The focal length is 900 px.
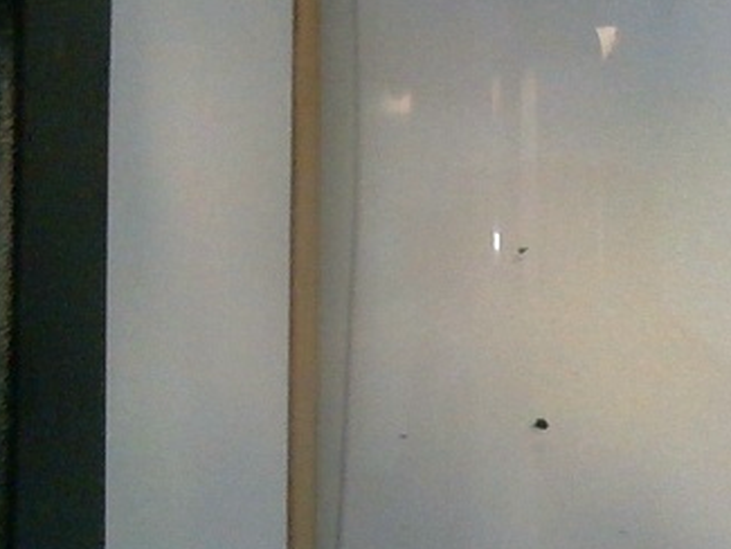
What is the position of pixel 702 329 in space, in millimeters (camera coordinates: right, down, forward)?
(78, 13, 211)

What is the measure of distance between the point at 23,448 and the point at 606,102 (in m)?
0.175

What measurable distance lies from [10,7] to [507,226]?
0.169m

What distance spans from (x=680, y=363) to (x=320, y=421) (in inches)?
3.82

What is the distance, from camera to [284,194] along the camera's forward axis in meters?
0.233

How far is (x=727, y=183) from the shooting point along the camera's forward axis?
208 millimetres

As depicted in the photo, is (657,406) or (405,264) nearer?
(657,406)

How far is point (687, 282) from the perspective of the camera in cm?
21.2

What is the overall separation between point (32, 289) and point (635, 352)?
168 millimetres

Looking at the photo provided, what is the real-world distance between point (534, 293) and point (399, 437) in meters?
0.054

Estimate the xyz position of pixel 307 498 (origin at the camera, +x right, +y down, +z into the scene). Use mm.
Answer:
(-16, 60, 248)

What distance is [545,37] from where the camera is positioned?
225mm

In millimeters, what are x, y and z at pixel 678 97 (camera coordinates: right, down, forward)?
(74, -42, 212)

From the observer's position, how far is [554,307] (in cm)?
22.6

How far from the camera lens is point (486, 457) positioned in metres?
0.234

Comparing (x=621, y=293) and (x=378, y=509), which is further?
(x=378, y=509)

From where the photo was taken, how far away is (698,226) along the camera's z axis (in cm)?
21.1

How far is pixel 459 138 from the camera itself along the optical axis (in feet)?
0.769

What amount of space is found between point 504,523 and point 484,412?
0.028 m

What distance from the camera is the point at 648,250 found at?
0.708 feet

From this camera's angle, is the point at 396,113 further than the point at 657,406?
Yes
